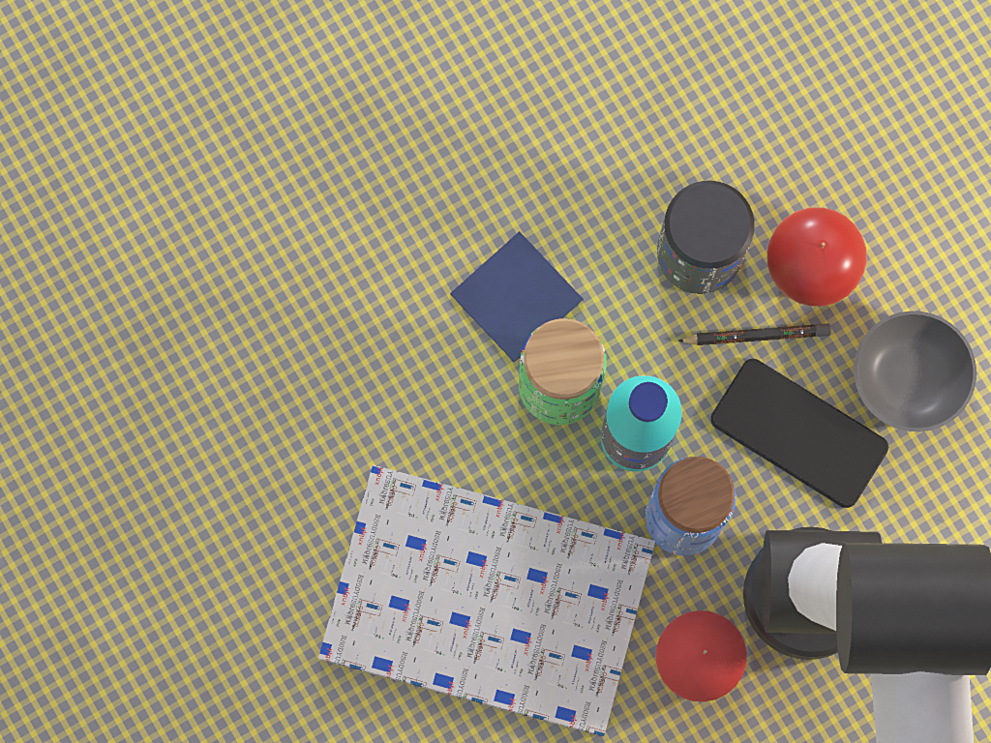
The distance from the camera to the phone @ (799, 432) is 243 cm.
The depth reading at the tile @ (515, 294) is 245 cm.
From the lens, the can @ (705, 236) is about 236 cm away.
